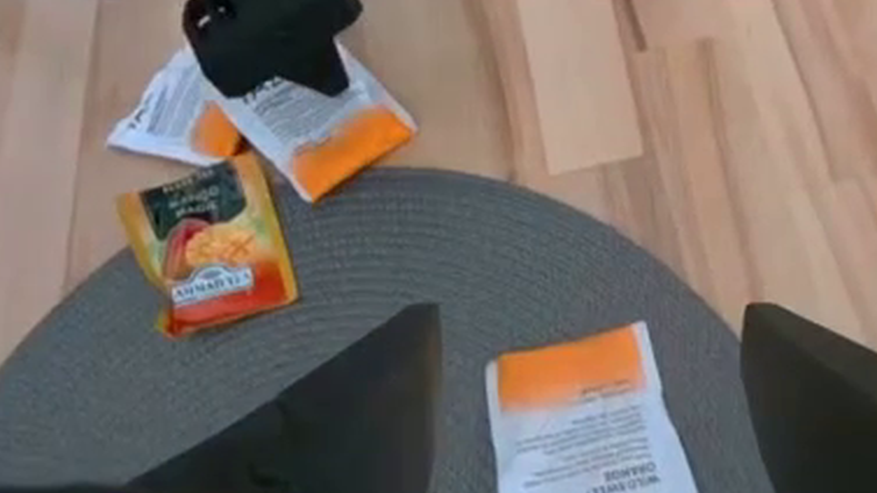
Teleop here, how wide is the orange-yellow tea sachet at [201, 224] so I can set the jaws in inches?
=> 2.4
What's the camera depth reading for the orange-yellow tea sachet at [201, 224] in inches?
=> 13.1
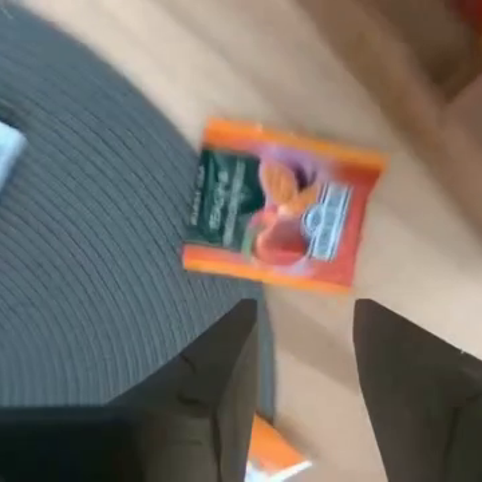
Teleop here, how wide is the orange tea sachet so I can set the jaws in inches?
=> 2.9
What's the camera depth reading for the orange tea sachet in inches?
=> 7.2
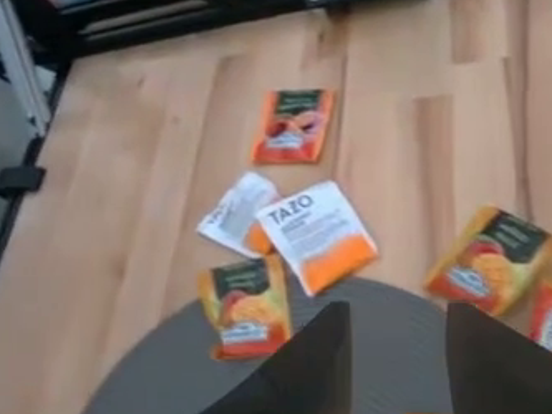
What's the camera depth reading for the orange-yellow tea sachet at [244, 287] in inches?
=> 15.8
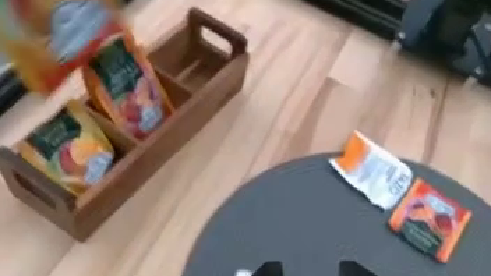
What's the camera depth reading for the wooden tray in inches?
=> 19.2
